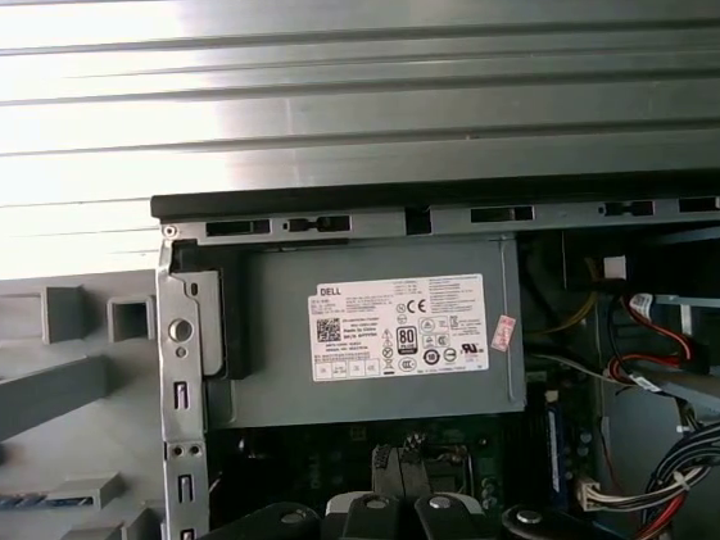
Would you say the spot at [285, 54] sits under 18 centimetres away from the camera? No.
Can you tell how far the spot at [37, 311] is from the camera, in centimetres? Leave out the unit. 37.1
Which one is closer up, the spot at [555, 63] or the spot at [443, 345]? spot at [443, 345]
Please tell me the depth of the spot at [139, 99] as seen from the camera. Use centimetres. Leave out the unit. 38.4
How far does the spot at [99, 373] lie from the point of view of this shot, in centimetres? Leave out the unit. 36.4
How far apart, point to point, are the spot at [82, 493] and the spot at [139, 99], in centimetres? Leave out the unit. 28.5
